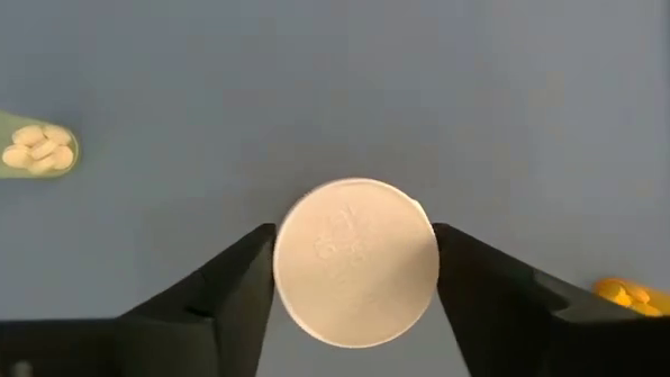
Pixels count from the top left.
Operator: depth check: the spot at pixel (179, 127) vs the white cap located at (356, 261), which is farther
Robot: the spot at pixel (179, 127)
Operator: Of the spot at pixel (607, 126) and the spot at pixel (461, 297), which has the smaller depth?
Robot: the spot at pixel (461, 297)
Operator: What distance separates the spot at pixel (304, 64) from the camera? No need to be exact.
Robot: 159 mm
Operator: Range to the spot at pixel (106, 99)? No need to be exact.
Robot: 151 mm
